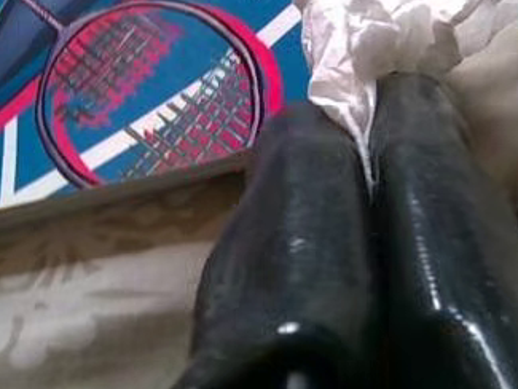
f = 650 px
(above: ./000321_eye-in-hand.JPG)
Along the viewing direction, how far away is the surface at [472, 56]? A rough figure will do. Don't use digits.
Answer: Eleven centimetres.
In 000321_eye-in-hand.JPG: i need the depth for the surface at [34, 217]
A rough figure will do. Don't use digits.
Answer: Thirteen centimetres.
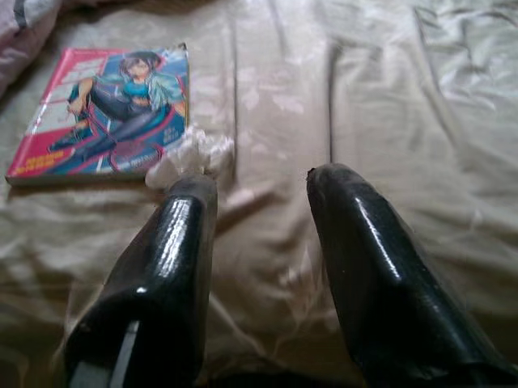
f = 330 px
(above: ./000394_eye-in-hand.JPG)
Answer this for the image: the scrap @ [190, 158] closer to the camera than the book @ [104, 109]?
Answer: Yes.
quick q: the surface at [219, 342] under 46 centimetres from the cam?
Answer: Yes.
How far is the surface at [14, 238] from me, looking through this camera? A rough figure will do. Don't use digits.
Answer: Twenty-six centimetres.
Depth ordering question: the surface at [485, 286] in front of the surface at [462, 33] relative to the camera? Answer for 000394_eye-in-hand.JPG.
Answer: Yes.
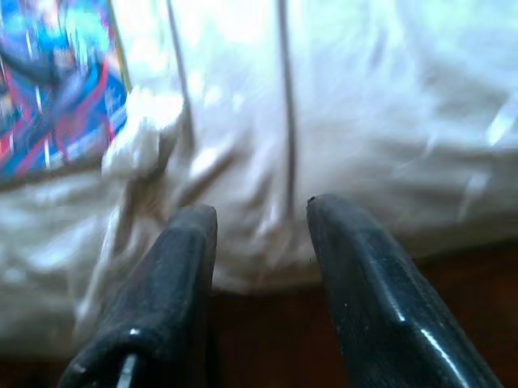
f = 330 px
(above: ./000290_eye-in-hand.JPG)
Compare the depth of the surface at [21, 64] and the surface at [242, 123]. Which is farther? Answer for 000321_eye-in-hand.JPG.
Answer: The surface at [21, 64].
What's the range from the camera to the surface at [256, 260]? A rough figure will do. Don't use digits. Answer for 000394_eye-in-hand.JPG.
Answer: Twenty-six centimetres.
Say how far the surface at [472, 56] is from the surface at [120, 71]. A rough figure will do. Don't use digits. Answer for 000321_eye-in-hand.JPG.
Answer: Seven centimetres.
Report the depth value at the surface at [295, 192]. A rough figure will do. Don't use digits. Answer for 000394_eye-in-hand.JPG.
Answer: Thirty centimetres.
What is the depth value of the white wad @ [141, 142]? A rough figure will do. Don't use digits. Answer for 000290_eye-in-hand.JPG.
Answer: Twenty-six centimetres.
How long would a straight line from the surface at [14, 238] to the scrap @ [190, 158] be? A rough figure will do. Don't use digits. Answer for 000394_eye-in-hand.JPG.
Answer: Fifteen centimetres.
